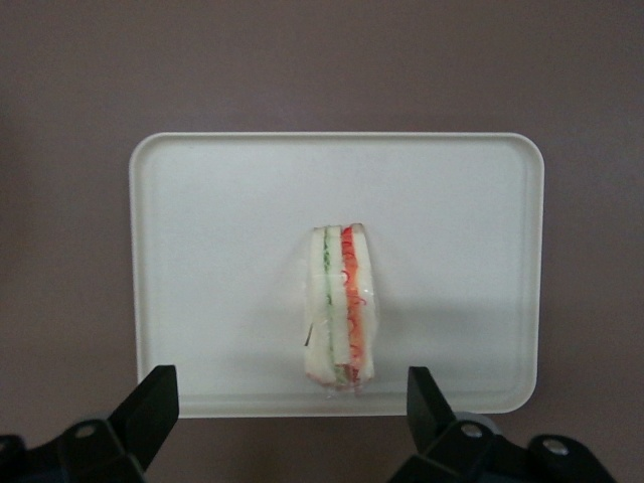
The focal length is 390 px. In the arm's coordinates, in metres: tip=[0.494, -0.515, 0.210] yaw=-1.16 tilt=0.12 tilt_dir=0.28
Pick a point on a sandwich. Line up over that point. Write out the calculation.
Sandwich: pixel (342, 307)
Where the gripper would land: (306, 300)
Offset right in the image ≈ 0.029 m
Offset up in the image ≈ -0.002 m
Image right, in the arm's axes = (cos(yaw), sin(yaw)) = (cos(-1.16), sin(-1.16)) = (0.399, -0.917)
Image up, in the arm's axes = (-sin(yaw), cos(yaw)) = (0.917, 0.399)
Move = offset right × image right + offset up × image up = 0.029 × (0.399, -0.917) + (-0.002) × (0.917, 0.399) = (0.010, -0.027) m
Goal = tip + move = (0.494, -0.515) + (0.010, -0.027) = (0.504, -0.542) m
Distance to move = √(0.010² + (-0.027)²) = 0.029 m
Lined up to begin with (within 0.02 m)? 0.029 ≥ 0.02, so no
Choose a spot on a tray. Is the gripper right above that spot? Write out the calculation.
Tray: pixel (201, 252)
Where the gripper would land: (306, 300)
Offset right in the image ≈ -0.099 m
Offset up in the image ≈ 0.041 m
Image right, in the arm's axes = (cos(yaw), sin(yaw)) = (cos(-1.16), sin(-1.16)) = (0.399, -0.917)
Image up, in the arm's axes = (-sin(yaw), cos(yaw)) = (0.917, 0.399)
Move = offset right × image right + offset up × image up = -0.099 × (0.399, -0.917) + 0.041 × (0.917, 0.399) = (-0.002, 0.107) m
Goal = tip + move = (0.494, -0.515) + (-0.002, 0.107) = (0.492, -0.408) m
Distance to move = √((-0.002)² + 0.107²) = 0.107 m
Lined up (within 0.02 m)? 0.107 ≥ 0.02, so no
